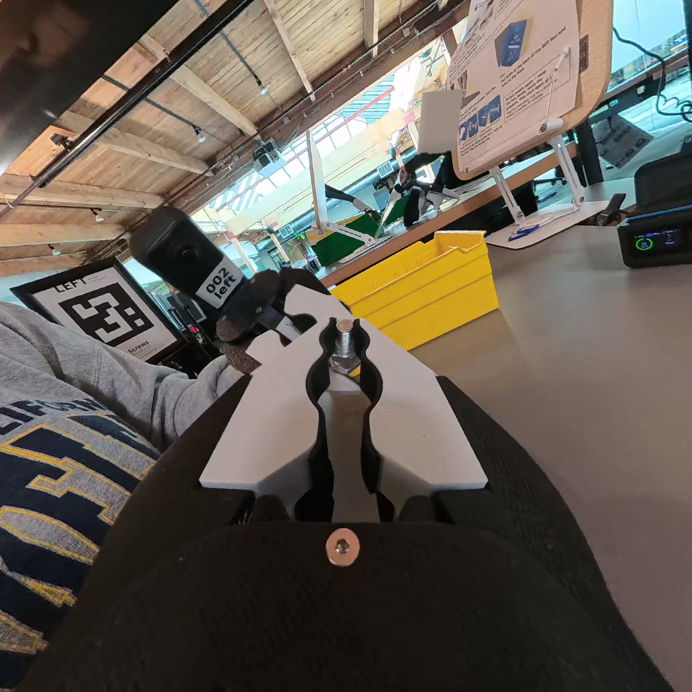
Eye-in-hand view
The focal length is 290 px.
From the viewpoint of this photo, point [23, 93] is 73.7 in away.
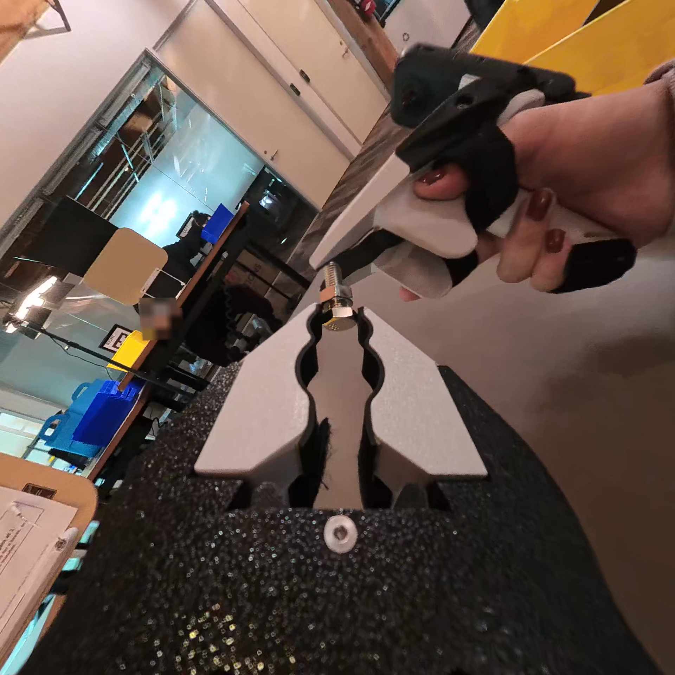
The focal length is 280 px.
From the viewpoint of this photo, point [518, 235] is 5.8 in away.
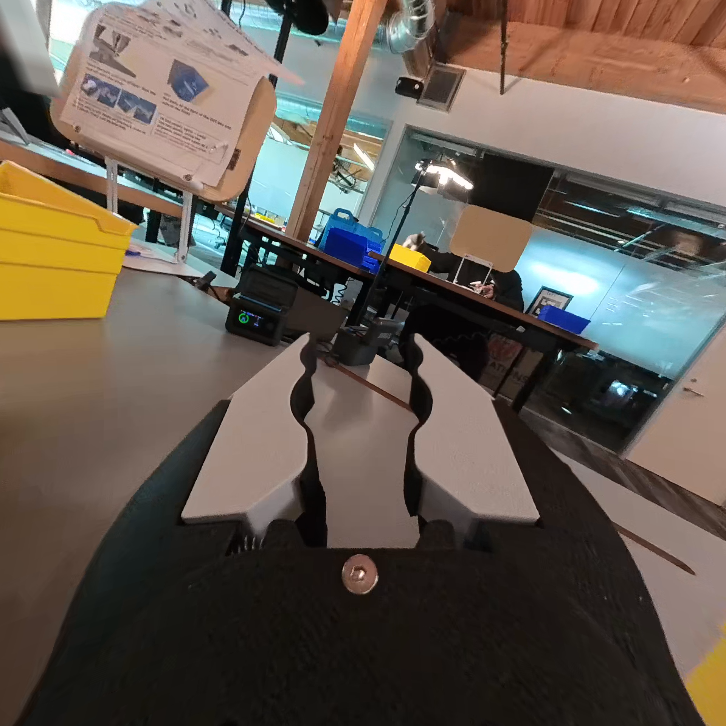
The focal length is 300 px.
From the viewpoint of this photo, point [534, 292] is 132.1 in away.
